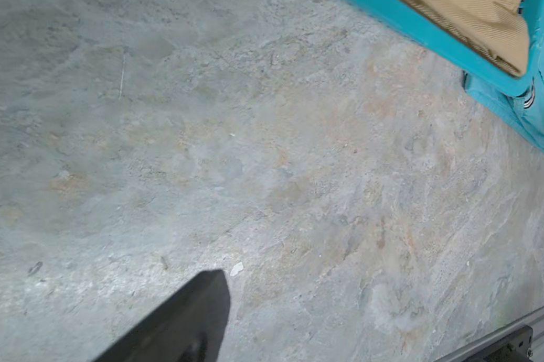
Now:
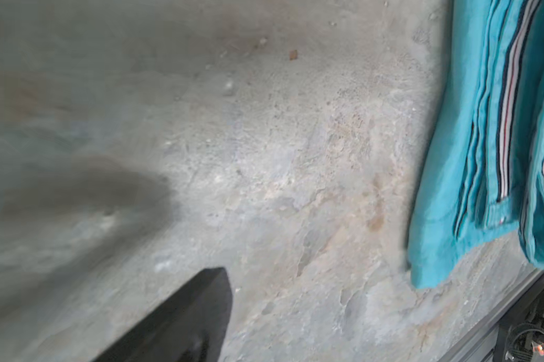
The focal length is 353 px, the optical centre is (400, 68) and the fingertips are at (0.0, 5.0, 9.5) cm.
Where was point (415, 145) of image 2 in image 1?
[403, 204]
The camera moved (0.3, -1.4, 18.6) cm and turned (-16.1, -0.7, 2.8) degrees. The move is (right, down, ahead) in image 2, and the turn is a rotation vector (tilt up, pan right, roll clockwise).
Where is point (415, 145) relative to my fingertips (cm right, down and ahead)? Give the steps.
In image 1: (403, 204)
Lens distortion: small, but non-square pixels can throw off triangulation
Depth by eye ≈ 17.9 cm
Right of the camera ≈ 0.7 cm
Down from the camera ≈ 3.6 cm
Offset = (right, down, depth) - fingertips = (0.7, 3.6, 17.9) - (0.0, 5.0, 9.5) = (0.7, -1.4, 8.4) cm
Between the fingers? no
